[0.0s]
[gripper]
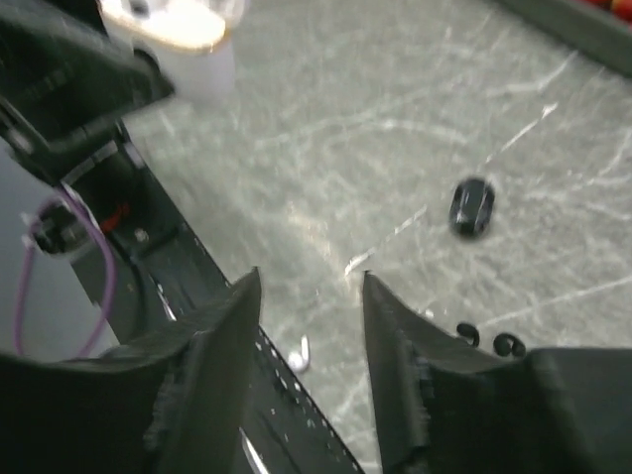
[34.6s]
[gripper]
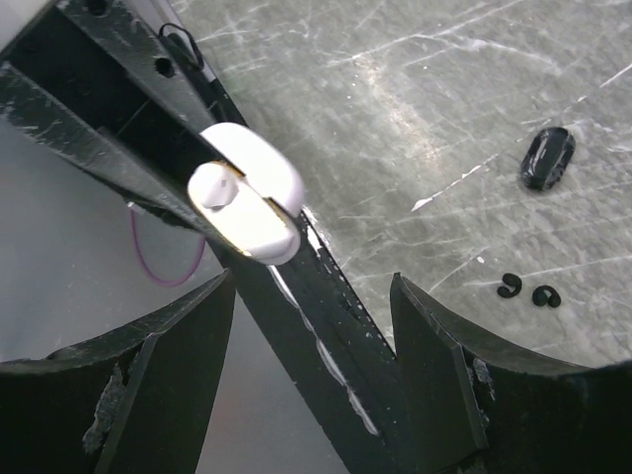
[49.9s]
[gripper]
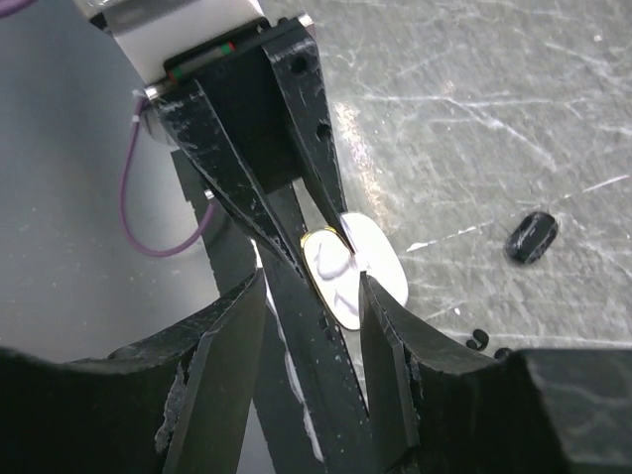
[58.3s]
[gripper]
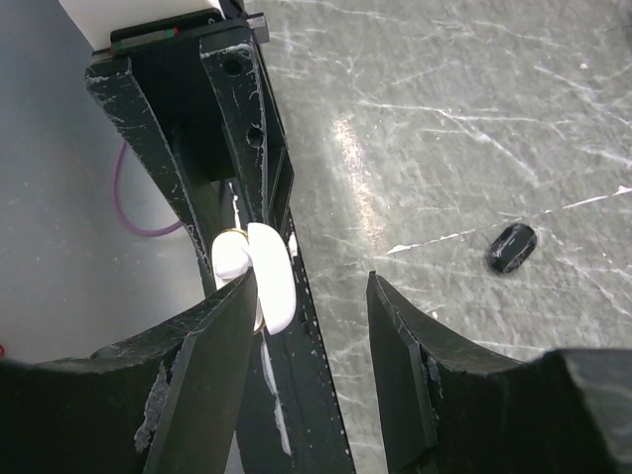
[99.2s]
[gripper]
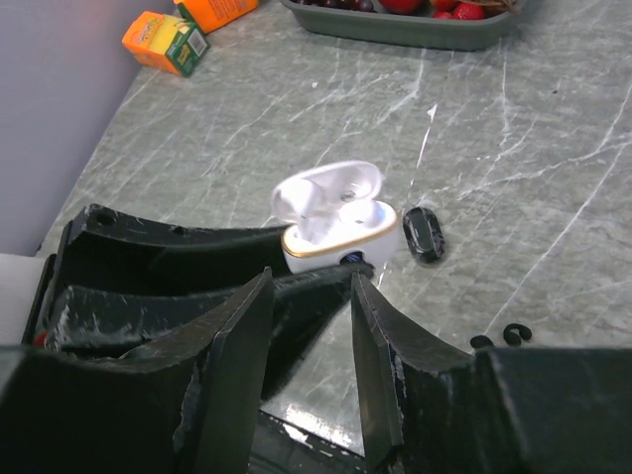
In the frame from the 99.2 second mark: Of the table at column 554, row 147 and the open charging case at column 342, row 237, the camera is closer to the open charging case.
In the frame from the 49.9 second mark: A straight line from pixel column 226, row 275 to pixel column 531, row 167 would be 39 cm long.
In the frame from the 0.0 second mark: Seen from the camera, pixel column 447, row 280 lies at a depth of 38 cm.
